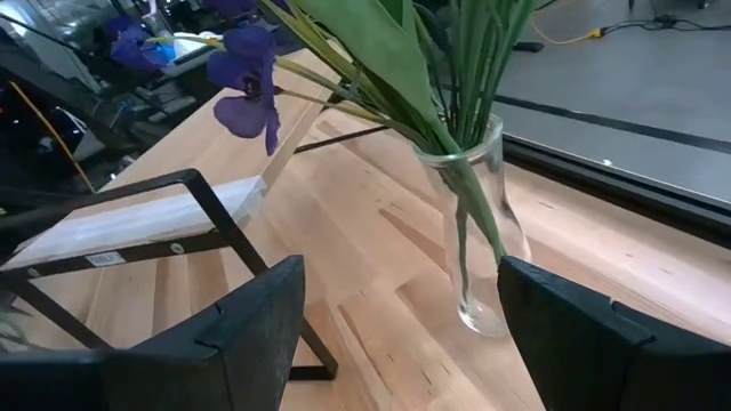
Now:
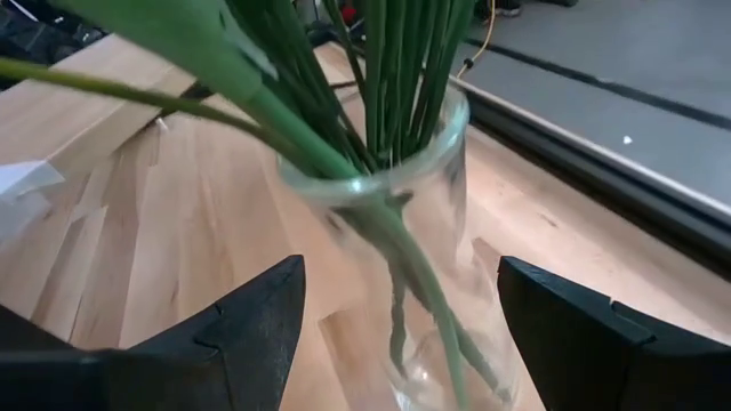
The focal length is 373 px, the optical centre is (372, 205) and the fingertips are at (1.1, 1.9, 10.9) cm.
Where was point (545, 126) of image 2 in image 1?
[535, 143]
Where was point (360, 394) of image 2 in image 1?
[437, 323]
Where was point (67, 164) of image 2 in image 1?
[268, 173]
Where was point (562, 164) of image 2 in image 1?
[554, 169]
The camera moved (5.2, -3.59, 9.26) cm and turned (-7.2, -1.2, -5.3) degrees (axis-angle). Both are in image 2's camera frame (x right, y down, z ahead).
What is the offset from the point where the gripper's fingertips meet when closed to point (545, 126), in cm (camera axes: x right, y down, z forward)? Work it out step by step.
In image 1: (535, 143)
Lens distortion: small
With the camera's turn undone = (535, 143) rotated by (7.2, 1.2, 5.3) degrees = (556, 109)
Disparity in y = 109 - 126 = -17 px
Pixels from centre = 109 - 205 = -96 px
Depth = (focal length × move down - pixels from centre × move ahead) / disparity = (373 × (-3.59) - (-96) × 9.26) / (-17) = (-1339.07 - (-888.96)) / (-17) = -450.11 / (-17) = 26.5 cm
Right of the camera = (x - centre x) × depth / focal length = (545 - 372) × 26.5 / 373 = 12.3 cm
Down from the camera = (y - centre y) × depth / focal length = (126 - 205) × 26.5 / 373 = -5.6 cm
Offset = (right, down, depth) - fingertips = (12.3, -5.6, 26.5) - (1.1, 1.9, 10.9) = (11.2, -7.5, 15.6) cm
Would closing now pinch that exact spot? no
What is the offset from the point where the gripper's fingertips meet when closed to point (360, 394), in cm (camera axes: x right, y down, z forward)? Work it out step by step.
In image 1: (437, 323)
Lens distortion: small
With the camera's turn undone = (437, 323) rotated by (7.2, 1.2, 5.3) degrees = (434, 279)
Disparity in y = 279 - 394 = -115 px
Pixels from centre = 279 - 205 = 74 px
Depth = (focal length × move down - pixels from centre × move ahead) / disparity = (373 × (-3.59) - 74 × 9.26) / (-115) = (-1339.07 - 685.24) / (-115) = -2024.31 / (-115) = 17.6 cm
Right of the camera = (x - centre x) × depth / focal length = (360 - 372) × 17.6 / 373 = -0.6 cm
Down from the camera = (y - centre y) × depth / focal length = (394 - 205) × 17.6 / 373 = 8.9 cm
Offset = (right, down, depth) - fingertips = (-0.6, 8.9, 17.6) - (1.1, 1.9, 10.9) = (-1.7, 7.0, 6.7) cm
Would closing now pinch that exact spot? no
